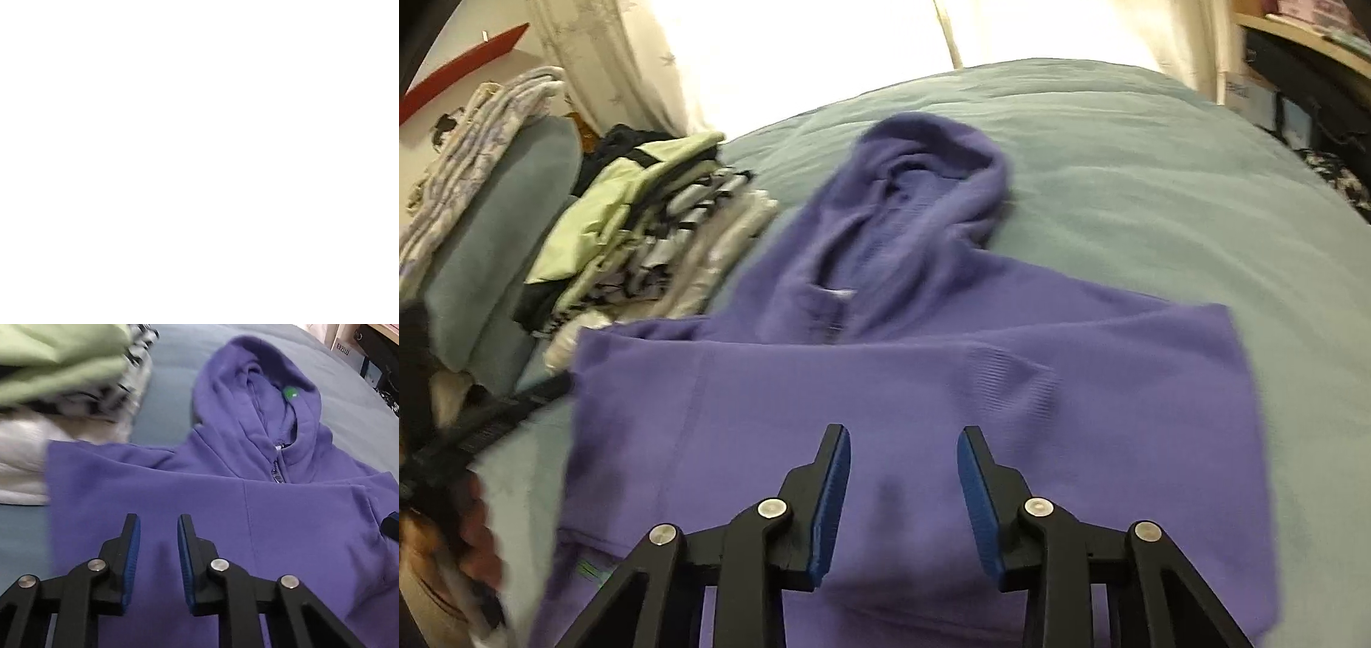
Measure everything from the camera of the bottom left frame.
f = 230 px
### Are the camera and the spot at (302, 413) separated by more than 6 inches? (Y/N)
Y

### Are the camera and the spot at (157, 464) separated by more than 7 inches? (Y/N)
Y

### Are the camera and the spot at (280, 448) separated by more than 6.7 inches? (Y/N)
Y

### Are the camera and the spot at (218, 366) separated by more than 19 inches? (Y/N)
N

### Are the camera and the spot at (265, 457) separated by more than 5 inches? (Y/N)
Y

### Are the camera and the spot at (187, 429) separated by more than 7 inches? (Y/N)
Y

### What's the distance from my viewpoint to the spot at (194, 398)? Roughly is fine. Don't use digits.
Twelve inches

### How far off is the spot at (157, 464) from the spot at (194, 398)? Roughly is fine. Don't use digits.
Five inches

